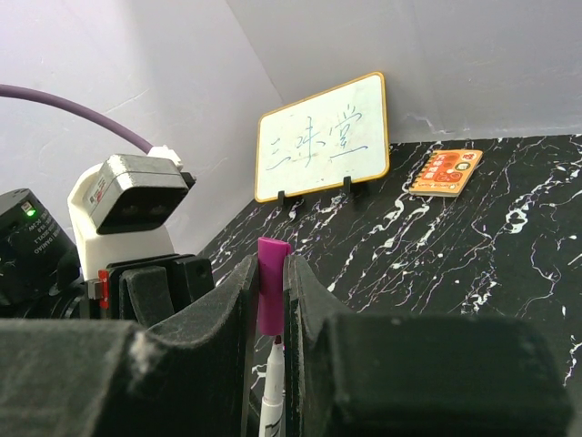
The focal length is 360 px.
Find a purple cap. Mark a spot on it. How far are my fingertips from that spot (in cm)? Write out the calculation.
Where the fingertips would meet: pixel (272, 262), depth: about 14.9 cm
Purple cap: pixel (271, 296), depth: about 15.0 cm
Forward = object depth - fingertip depth = 15.0 - 14.9 = 0.1 cm
Right of the fingertips: about 0.0 cm
Down from the fingertips: about 1.4 cm
Distance = sqrt(forward^2 + right^2 + down^2) = sqrt(0.1^2 + 0.0^2 + 1.4^2) = 1.4 cm
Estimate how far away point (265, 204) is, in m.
0.803
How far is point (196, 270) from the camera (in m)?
0.214
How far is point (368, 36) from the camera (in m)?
0.629
